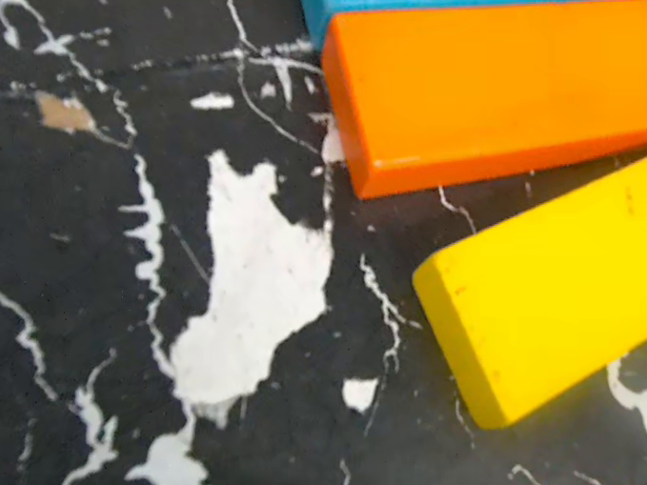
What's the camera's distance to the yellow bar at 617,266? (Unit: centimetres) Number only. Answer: 11.1
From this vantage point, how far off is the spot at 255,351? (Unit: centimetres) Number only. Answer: 11.3
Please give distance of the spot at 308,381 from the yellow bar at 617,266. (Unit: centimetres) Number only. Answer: 5.9
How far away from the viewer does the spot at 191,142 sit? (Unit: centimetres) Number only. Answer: 12.2
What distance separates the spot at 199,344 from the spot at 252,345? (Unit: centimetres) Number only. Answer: 0.8
